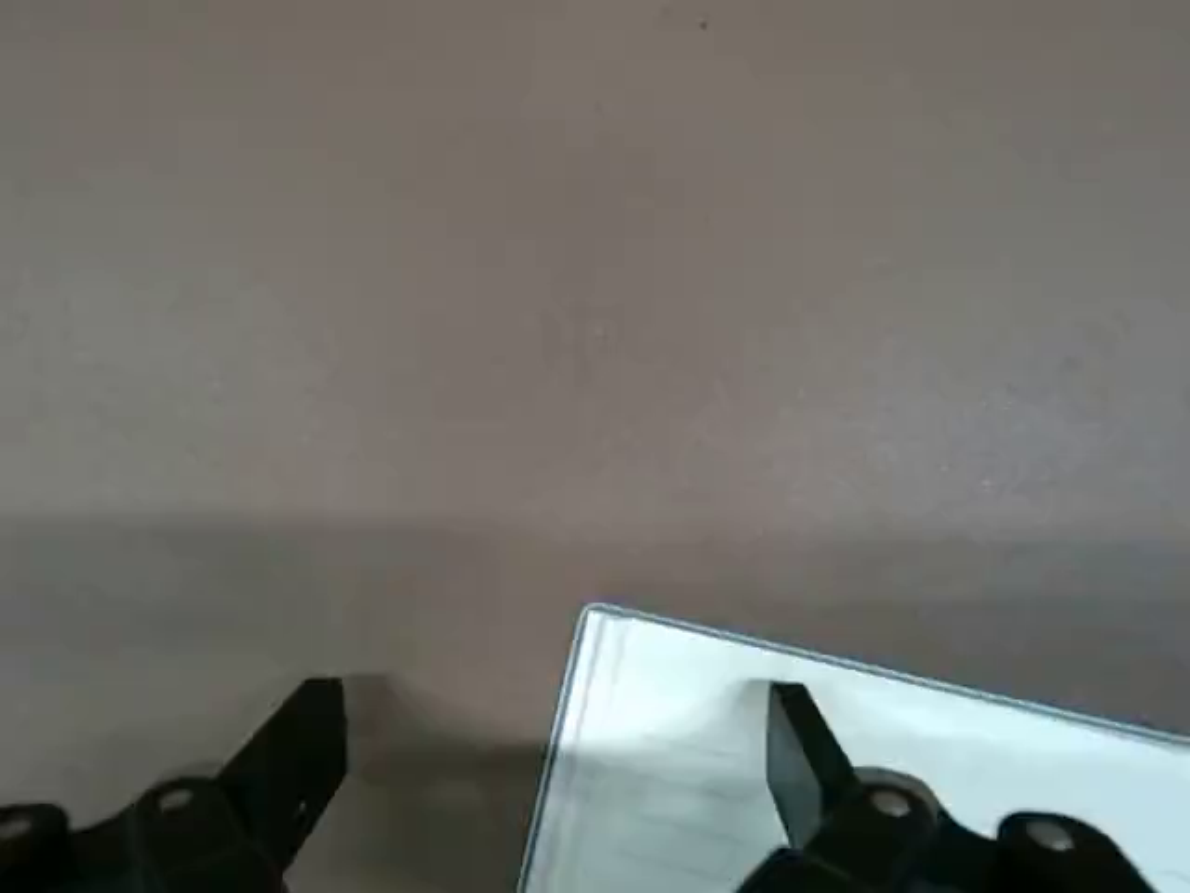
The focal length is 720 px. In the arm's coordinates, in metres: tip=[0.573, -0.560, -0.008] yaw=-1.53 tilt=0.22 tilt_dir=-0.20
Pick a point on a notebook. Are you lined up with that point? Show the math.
Notebook: pixel (655, 804)
Going straight down, the gripper lands at: (560, 690)
Error right in the image ≈ 0.019 m
Error up in the image ≈ -0.020 m
Image right, in the arm's axes = (cos(yaw), sin(yaw)) = (cos(-1.53), sin(-1.53)) = (0.041, -0.999)
Image up, in the arm's axes = (-sin(yaw), cos(yaw)) = (0.999, 0.041)
Move = error right × image right + error up × image up = 0.019 × (0.041, -0.999) + (-0.020) × (0.999, 0.041) = (-0.019, -0.020) m
Goal = tip + move = (0.573, -0.560) + (-0.019, -0.020) = (0.554, -0.580) m
Distance to move = √((-0.019)² + (-0.020)²) = 0.028 m
Lined up (within 0.02 m)? 0.028 ≥ 0.02, so no
